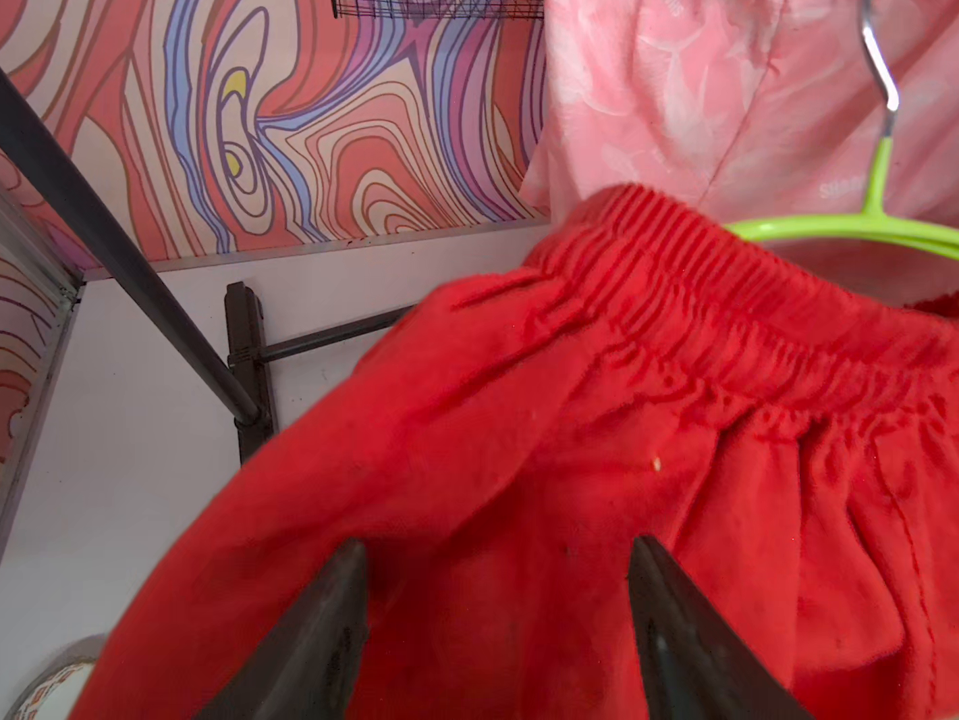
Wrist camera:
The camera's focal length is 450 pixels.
If this photo were flipped top-to-bottom, on which side would the red shorts at (887, 490) appear, right or left? -> right
Were the waistband at (797, 344) exchanged with an item placed at the very middle of the picture, in which direction, left or right, would the item be carried? -> right
Cutting the print down the middle and keeping only the right piece, would you still have most of the waistband at (797, 344)? -> yes
